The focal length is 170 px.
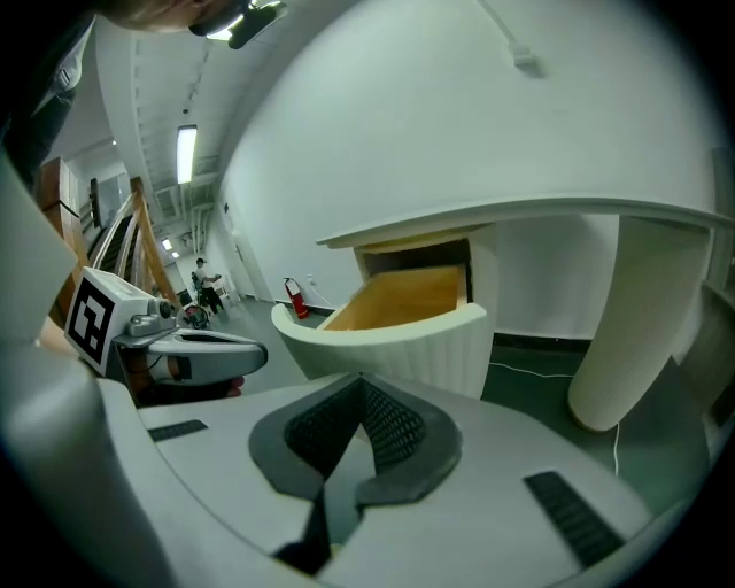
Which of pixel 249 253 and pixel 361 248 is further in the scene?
pixel 249 253

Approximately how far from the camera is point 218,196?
2242 mm

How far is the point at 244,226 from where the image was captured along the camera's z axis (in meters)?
2.02

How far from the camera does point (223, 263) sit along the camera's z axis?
12.420 ft

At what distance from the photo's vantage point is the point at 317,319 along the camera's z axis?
1.69 m

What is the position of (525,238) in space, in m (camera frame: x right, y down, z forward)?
(0.615, -0.204, 0.524)

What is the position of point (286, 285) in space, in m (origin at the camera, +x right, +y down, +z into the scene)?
(-0.809, -0.053, 1.647)

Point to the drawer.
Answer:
[396,319]

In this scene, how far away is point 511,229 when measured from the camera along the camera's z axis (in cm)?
54.3

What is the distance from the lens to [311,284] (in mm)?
1594

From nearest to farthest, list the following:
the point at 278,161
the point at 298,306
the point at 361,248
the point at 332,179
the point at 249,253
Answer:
1. the point at 361,248
2. the point at 332,179
3. the point at 278,161
4. the point at 298,306
5. the point at 249,253

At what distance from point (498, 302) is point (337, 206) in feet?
3.40

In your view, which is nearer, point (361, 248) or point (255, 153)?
point (361, 248)

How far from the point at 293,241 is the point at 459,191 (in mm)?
1348

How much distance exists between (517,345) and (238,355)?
104.3 cm

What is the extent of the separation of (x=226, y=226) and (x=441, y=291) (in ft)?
11.78

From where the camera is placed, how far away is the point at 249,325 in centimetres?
206.5

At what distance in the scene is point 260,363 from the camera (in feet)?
0.47

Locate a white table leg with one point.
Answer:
[626, 334]
